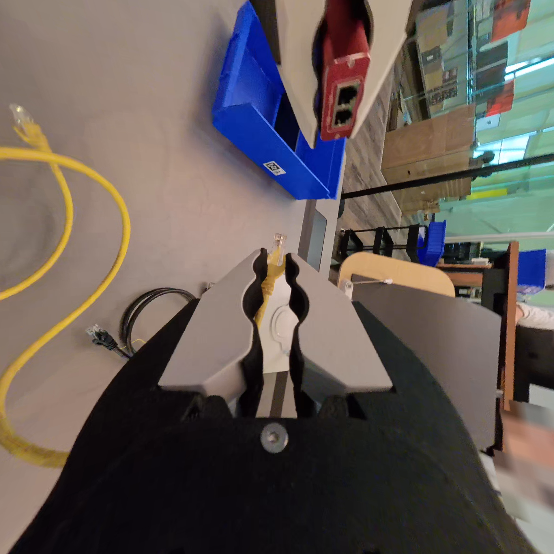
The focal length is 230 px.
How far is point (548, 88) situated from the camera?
4.09m

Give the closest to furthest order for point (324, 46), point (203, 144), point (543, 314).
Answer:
point (324, 46) → point (203, 144) → point (543, 314)

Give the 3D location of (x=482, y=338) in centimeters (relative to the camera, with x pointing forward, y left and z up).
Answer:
(50.2, -44.4, -13.3)

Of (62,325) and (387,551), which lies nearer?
(387,551)

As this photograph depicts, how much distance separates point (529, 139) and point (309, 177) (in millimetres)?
6005

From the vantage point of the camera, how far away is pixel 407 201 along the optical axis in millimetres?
3758

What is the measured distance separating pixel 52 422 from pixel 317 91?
1.338 ft

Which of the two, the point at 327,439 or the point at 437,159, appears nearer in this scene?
the point at 327,439

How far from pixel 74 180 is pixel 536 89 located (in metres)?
7.00

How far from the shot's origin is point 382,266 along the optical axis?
0.46 metres

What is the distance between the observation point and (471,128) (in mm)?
2569

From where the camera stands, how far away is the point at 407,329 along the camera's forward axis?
441mm

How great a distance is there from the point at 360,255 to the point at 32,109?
0.48 m

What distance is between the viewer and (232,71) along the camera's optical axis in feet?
1.16

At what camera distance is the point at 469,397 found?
0.47 meters

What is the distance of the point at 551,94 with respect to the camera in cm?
408.0

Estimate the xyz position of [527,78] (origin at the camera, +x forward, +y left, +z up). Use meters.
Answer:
(4.049, -4.366, 3.456)
